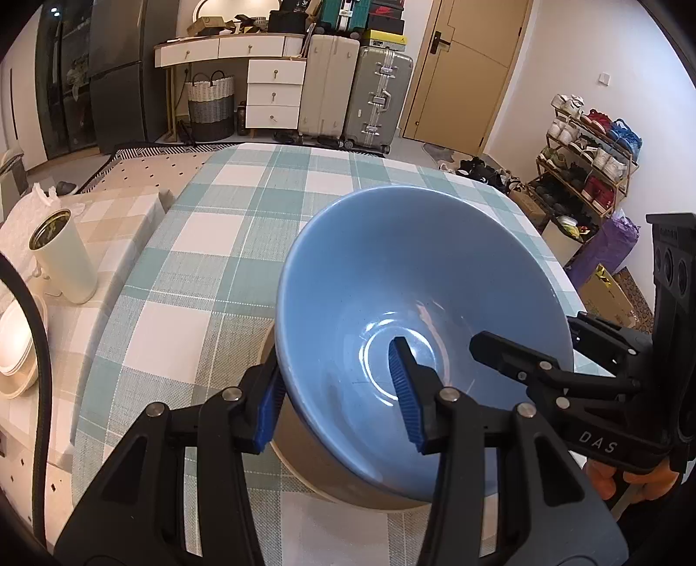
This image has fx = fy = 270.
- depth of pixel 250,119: 72.2 in
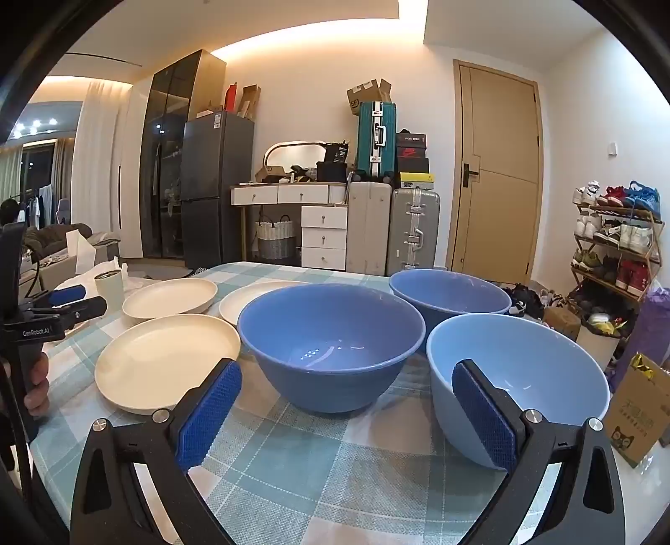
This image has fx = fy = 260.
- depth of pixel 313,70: 85.6 in
